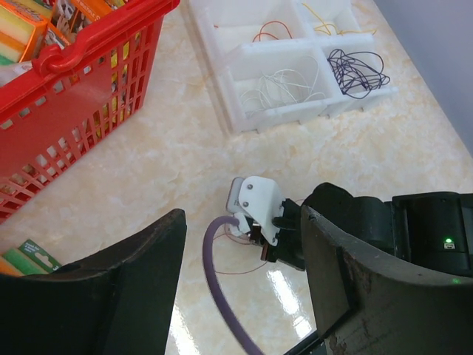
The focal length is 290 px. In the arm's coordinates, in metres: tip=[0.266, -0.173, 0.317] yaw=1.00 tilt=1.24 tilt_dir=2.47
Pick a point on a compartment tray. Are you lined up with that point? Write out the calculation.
Compartment tray: pixel (221, 89)
Spot straight below the gripper: (185, 259)
Offset right in the image: about 0.037 m
Offset up in the image: about 0.272 m
Image right, in the arm's axes = (cos(yaw), sin(yaw)) = (cos(1.00), sin(1.00)) = (0.540, 0.841)
Image up, in the arm's axes = (-sin(yaw), cos(yaw)) = (-0.841, 0.540)
Move = offset right * image right + offset up * image up = 0.037 * (0.540, 0.841) + 0.272 * (-0.841, 0.540) = (-0.209, 0.178) m
Target = tip + move = (0.266, -0.173) + (-0.209, 0.178) = (0.057, 0.005) m
Distance to move = sqrt((-0.209)^2 + 0.178^2) = 0.275 m
Lined up (within 0.02 m)? 0.275 >= 0.02, so no
